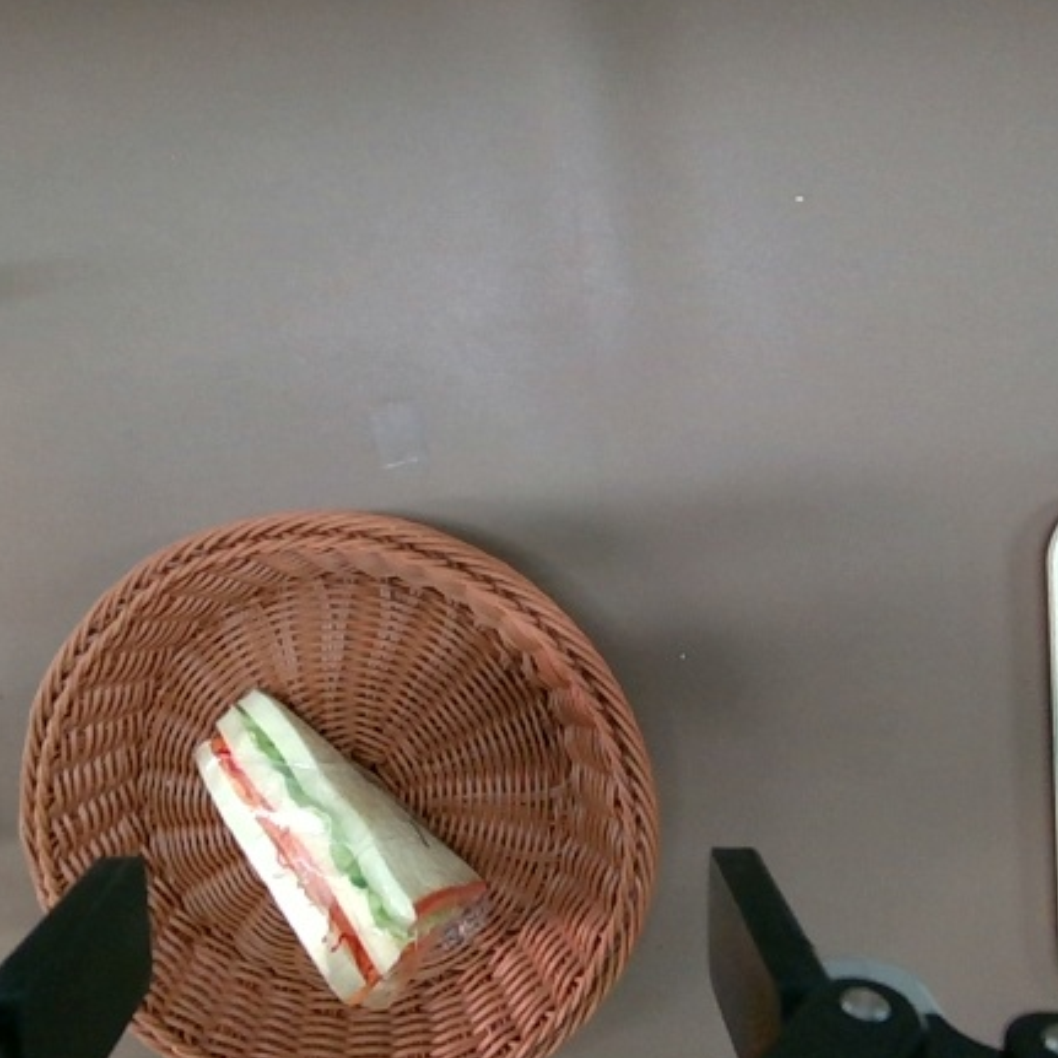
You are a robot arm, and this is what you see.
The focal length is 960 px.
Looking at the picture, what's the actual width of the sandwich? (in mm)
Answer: 63mm
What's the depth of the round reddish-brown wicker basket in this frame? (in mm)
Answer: 449mm
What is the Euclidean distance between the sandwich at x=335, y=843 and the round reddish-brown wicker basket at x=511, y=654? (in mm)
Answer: 116mm
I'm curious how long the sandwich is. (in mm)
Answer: 132mm
